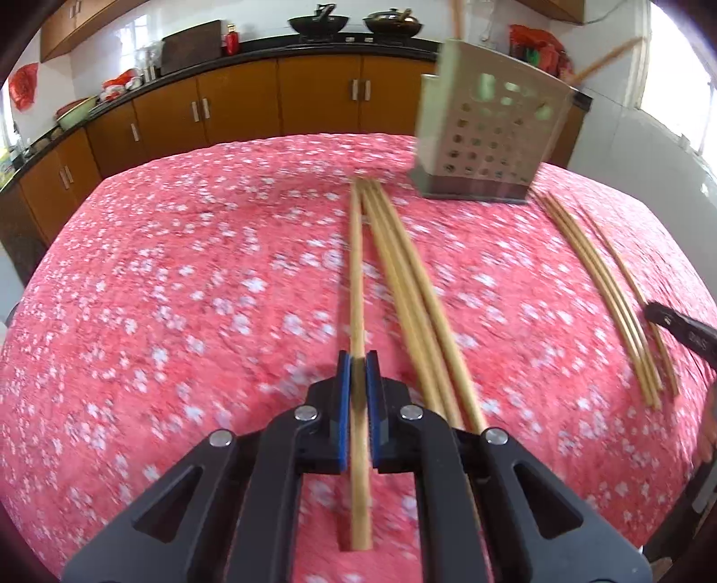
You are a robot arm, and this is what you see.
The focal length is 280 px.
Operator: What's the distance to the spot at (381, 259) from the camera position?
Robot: 17.4 cm
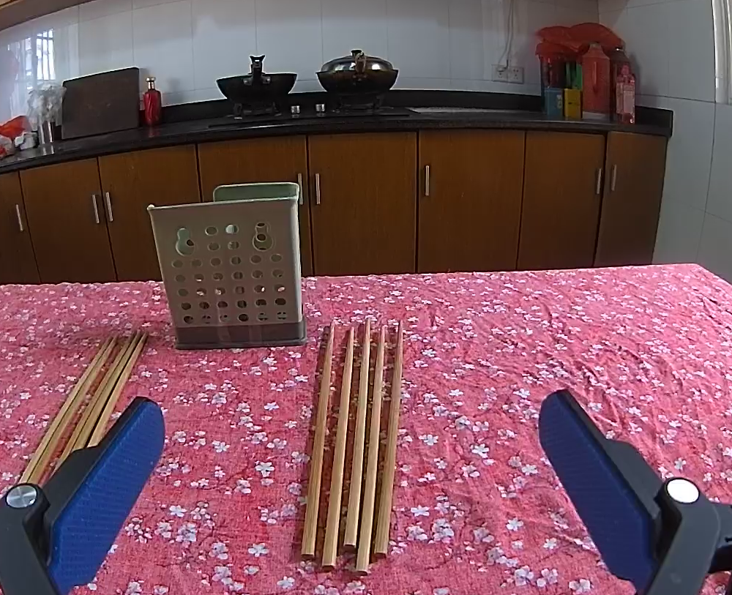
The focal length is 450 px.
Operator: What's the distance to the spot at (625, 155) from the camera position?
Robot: 157.2 cm
